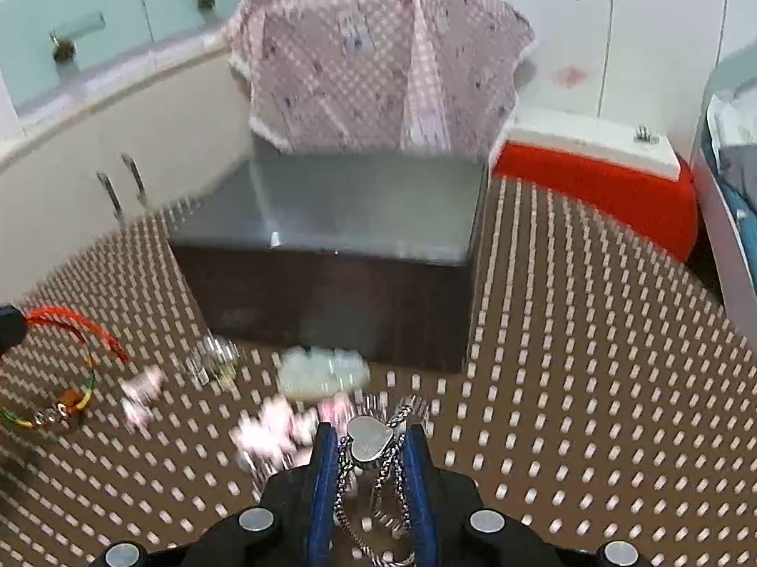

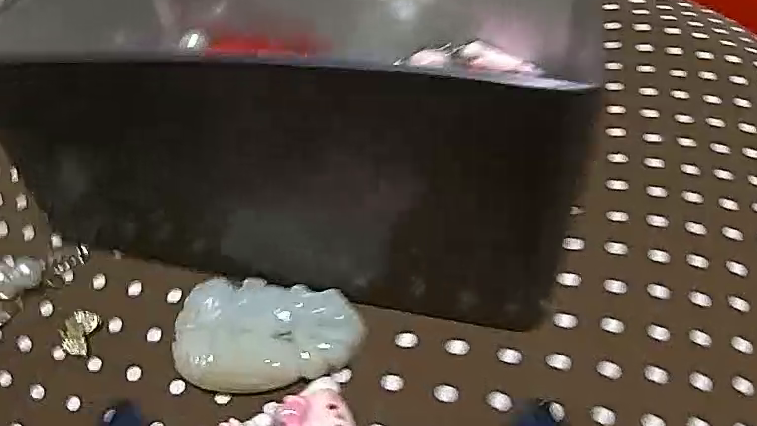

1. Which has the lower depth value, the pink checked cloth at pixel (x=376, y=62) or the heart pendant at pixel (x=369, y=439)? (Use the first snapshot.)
The heart pendant.
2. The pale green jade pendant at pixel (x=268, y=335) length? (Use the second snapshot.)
Approximately 4.2 centimeters.
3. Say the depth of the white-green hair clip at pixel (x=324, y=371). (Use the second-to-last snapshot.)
Approximately 20.4 centimeters.
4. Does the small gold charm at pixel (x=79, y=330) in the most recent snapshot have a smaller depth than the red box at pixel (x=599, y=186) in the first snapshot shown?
Yes.
